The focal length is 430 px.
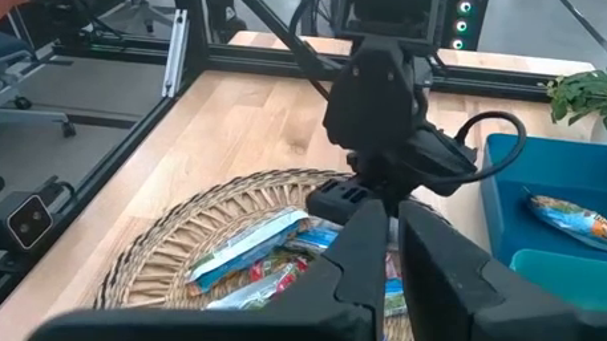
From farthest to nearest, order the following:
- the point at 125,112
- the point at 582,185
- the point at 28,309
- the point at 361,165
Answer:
the point at 125,112
the point at 582,185
the point at 28,309
the point at 361,165

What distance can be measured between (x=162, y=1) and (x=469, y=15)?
221.5 centimetres

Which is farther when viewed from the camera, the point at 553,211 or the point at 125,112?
the point at 125,112

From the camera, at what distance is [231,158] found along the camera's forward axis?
0.60 meters

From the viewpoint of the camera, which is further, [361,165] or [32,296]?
[32,296]

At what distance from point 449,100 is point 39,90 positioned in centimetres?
250.9

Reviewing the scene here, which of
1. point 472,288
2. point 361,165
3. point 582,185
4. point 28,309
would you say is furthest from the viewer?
point 582,185

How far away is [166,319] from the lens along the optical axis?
0.123 ft

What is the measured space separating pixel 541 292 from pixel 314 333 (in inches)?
1.70

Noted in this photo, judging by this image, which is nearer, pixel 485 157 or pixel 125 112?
pixel 485 157

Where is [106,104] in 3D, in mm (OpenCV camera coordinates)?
(-1033, -355, 2409)

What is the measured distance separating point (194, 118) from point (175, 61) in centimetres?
12.9

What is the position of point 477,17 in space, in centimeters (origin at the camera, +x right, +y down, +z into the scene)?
(117.2, -103.1, 275.6)

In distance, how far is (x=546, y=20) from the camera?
3652 millimetres

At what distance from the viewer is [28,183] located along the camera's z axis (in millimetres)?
1865

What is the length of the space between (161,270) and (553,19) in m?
4.29

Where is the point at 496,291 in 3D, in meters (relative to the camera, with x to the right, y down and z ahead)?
(0.029, 0.018, 0.061)

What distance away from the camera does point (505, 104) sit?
0.71m

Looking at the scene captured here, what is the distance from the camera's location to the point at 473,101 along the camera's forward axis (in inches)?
28.49

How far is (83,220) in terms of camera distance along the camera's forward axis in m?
0.51

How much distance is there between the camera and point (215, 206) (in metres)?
0.51

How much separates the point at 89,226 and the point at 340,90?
1.157 ft

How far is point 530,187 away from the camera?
0.54m
